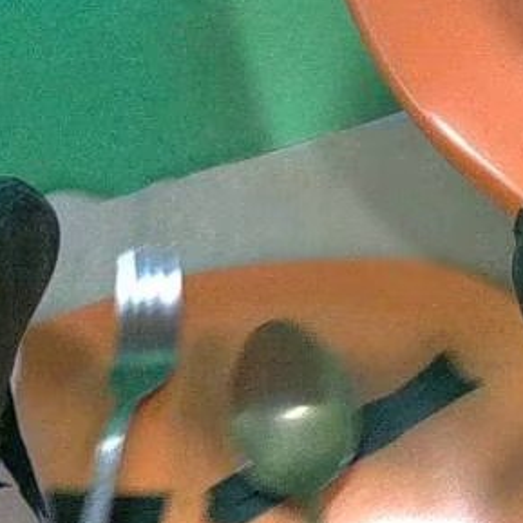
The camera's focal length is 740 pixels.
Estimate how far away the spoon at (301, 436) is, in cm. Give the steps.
Physical size ≈ 3.9 cm
Opposite edges: (232, 436), (359, 436)
Apparent size = 359 - 232 = 127 px
Distance from the camera = focal length · physical size / apparent size = 740 · 3.9 / 127 = 22.7 cm
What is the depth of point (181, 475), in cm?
22.8
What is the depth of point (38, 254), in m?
0.097
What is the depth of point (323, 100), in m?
0.352
